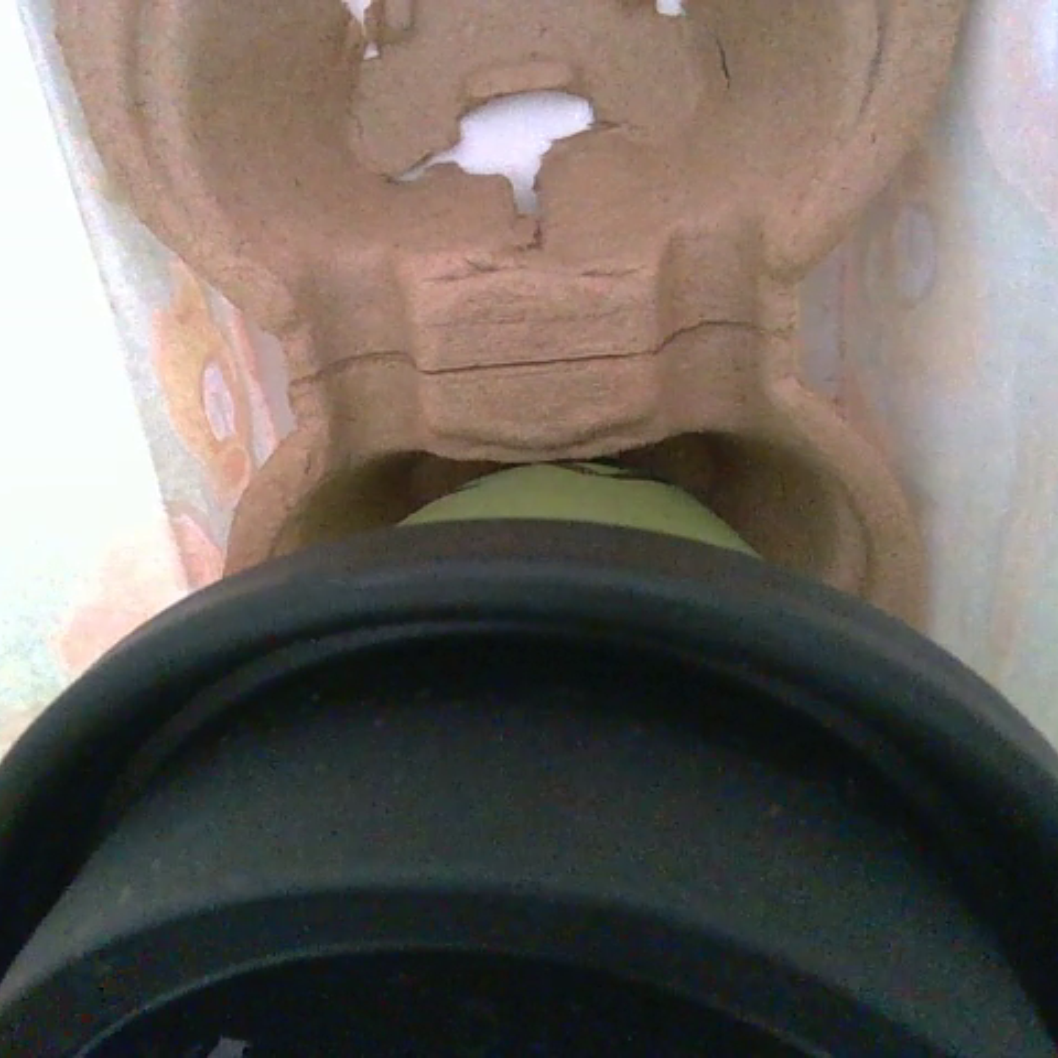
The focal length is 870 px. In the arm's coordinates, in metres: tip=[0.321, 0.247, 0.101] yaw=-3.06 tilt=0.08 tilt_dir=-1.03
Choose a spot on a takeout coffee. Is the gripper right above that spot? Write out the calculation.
Takeout coffee: at (549, 794)
Going straight down, the gripper lands at: (519, 545)
Gap right in the picture ≈ 0.004 m
Gap up in the picture ≈ 0.035 m (measured in the arm's xy plane; from this camera angle, the point appears below the landing spot)
Picture right, in the arm's axes = (cos(yaw), sin(yaw)) = (cos(-3.06), sin(-3.06)) = (-0.997, -0.082)
Picture up, in the arm's axes = (-sin(yaw), cos(yaw)) = (0.082, -0.997)
Move = gap right · picture right + gap up · picture up = 0.004 · (-0.997, -0.082) + 0.035 · (0.082, -0.997) = (-0.001, -0.035) m
Target = tip + move = (0.321, 0.247) + (-0.001, -0.035) = (0.320, 0.212) m
Distance to move = √((-0.001)² + (-0.035)²) = 0.035 m
Lined up (within 0.02 m)? 0.035 ≥ 0.02, so no
